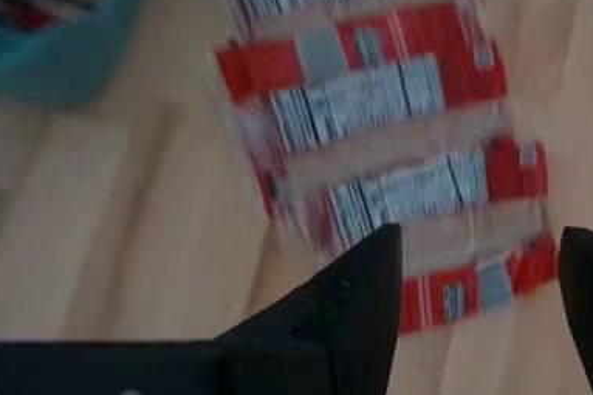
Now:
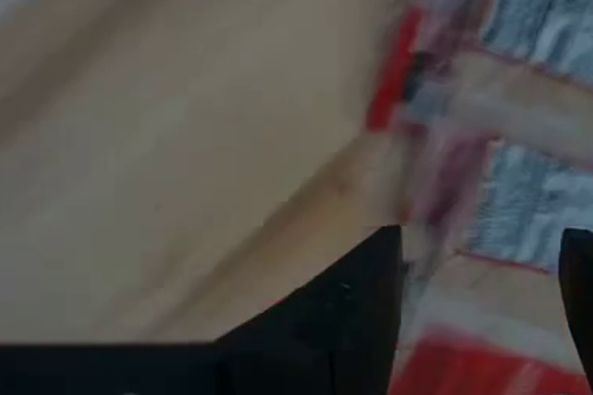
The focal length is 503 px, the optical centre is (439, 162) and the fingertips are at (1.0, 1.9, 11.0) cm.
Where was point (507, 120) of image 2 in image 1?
[327, 177]
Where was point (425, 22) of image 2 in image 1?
[260, 157]
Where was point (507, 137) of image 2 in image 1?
[331, 184]
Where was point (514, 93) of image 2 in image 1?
[323, 162]
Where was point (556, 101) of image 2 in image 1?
[346, 151]
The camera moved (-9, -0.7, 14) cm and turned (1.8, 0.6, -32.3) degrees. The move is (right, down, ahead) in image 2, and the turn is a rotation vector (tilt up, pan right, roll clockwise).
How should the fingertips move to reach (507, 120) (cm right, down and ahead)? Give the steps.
Same point in image 1: (327, 177)
Lens distortion: small
With the camera's turn undone = (327, 177) rotated by (-1.8, -0.6, 32.3) degrees = (327, 128)
Disparity in x = 327 - 507 = -180 px
Pixels from centre = 327 - 439 = -112 px
Depth = (focal length * move right - pixels from centre * move ahead) / disparity = (503 * (-9) - (-112) * 14) / (-180) = (-4527 - (-1568)) / (-180) = -2959 / (-180) = 16.4 cm
Right of the camera = (x - centre x) * depth / focal length = (507 - 439) * 16.4 / 503 = 2.2 cm
Down from the camera = (y - centre y) * depth / focal length = (120 - 162) * 16.4 / 503 = -1.4 cm
From the fingertips = (right, down, depth) - fingertips = (2.2, -1.4, 16.4) - (1.0, 1.9, 11.0) = (1.2, -3.3, 5.4) cm
Would closing now pinch that exact spot? no
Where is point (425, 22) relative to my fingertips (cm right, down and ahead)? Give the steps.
Same point in image 1: (260, 157)
Lens distortion: small
With the camera's turn undone = (260, 157) rotated by (-1.8, -0.6, 32.3) degrees = (281, 76)
Disparity in x = 281 - 425 = -144 px
Pixels from centre = 281 - 439 = -158 px
Depth = (focal length * move right - pixels from centre * move ahead) / disparity = (503 * (-9) - (-158) * 14) / (-144) = (-4527 - (-2212)) / (-144) = -2315 / (-144) = 16.1 cm
Right of the camera = (x - centre x) * depth / focal length = (425 - 439) * 16.1 / 503 = -0.4 cm
Down from the camera = (y - centre y) * depth / focal length = (22 - 162) * 16.1 / 503 = -4.5 cm
From the fingertips = (right, down, depth) - fingertips = (-0.4, -4.5, 16.1) - (1.0, 1.9, 11.0) = (-1.4, -6.4, 5.1) cm
Would closing now pinch that exact spot? no
